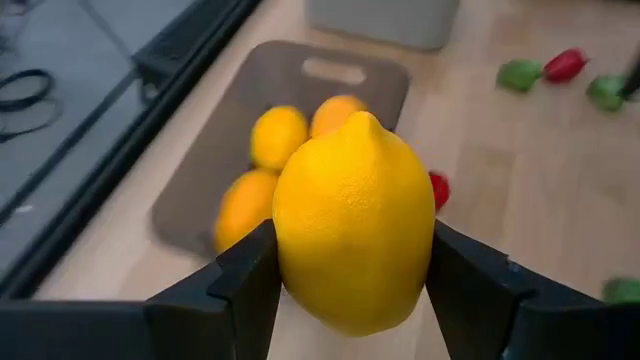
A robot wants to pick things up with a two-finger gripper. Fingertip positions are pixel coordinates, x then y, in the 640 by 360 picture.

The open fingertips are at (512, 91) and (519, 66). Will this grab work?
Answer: Yes

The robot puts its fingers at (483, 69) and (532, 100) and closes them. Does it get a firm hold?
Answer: No

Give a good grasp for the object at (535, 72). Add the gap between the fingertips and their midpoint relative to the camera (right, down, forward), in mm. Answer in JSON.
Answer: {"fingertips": [[481, 67], [551, 89]], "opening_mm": 72, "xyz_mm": [206, -112, 344]}

